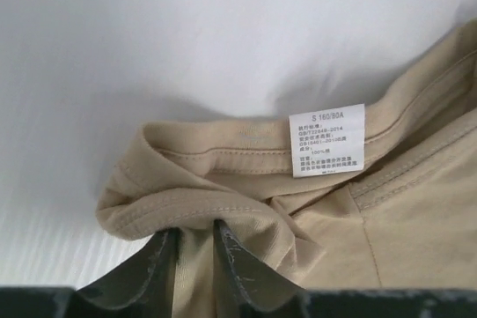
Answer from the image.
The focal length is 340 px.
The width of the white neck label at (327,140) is 3 cm.
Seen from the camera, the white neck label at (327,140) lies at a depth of 14 cm.
